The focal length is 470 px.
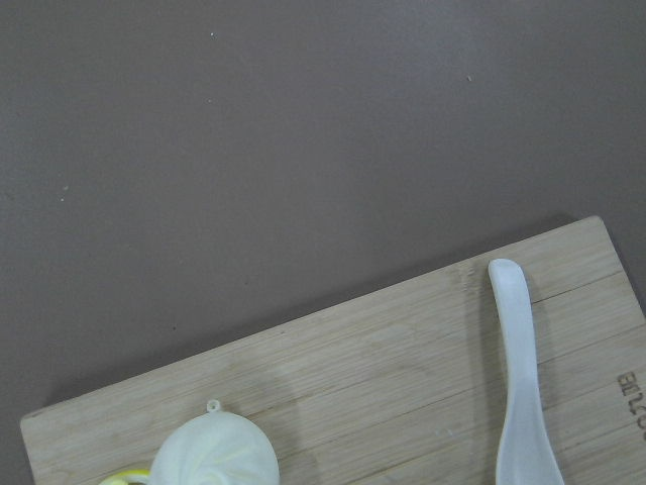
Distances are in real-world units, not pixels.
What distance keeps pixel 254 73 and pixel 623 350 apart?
0.868 feet

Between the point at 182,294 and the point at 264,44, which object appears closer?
the point at 182,294

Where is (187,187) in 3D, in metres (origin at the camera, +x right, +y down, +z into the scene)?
(-0.081, -0.034, 0.279)

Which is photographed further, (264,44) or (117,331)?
(264,44)

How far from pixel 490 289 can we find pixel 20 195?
0.906 feet

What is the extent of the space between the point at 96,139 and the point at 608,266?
305 mm

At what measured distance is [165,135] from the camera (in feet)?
0.932

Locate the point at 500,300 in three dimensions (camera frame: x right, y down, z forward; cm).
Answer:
(9.1, 2.8, 24.2)

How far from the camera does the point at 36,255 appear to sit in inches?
10.68

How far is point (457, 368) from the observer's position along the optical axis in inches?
9.82

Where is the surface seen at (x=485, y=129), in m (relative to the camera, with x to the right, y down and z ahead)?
(0.099, -0.071, 0.288)

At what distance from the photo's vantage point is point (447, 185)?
28.2cm

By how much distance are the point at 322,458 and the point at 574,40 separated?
0.293 m

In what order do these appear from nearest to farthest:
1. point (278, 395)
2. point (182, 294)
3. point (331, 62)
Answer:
1. point (278, 395)
2. point (182, 294)
3. point (331, 62)

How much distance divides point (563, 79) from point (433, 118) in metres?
0.087

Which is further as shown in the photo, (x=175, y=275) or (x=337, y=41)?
(x=337, y=41)

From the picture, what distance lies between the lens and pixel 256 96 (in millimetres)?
289

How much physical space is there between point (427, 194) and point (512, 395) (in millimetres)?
119

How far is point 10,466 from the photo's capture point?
0.824 feet

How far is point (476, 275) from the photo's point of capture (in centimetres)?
25.8

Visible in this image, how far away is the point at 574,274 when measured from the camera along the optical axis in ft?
0.850

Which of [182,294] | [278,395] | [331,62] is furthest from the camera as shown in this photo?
[331,62]

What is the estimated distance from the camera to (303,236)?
0.276m
